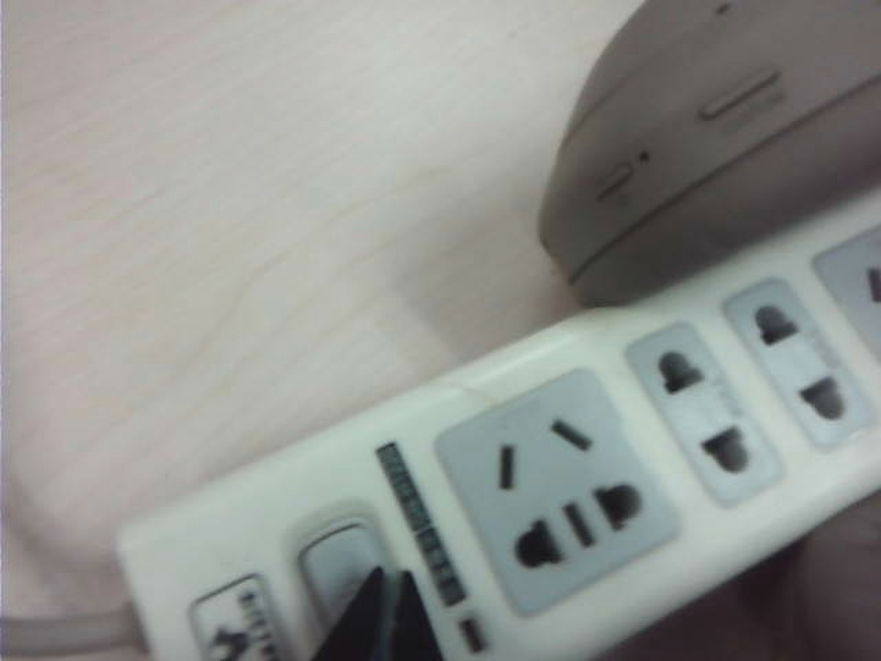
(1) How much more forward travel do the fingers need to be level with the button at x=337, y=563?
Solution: 5 millimeters
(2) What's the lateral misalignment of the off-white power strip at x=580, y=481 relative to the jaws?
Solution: right by 31 millimeters
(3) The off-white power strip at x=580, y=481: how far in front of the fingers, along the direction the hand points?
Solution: 17 millimeters
